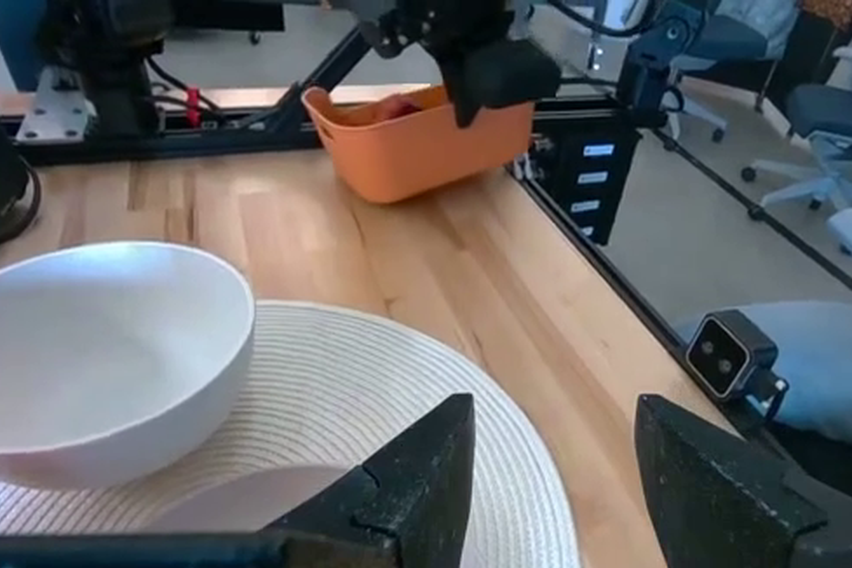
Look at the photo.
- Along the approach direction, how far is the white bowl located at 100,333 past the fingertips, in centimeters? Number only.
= 21.6
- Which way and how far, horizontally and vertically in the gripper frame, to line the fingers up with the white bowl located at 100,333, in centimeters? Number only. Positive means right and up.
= (-25.5, -6.8)
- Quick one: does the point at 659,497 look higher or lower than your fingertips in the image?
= lower
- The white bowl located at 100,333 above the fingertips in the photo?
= yes
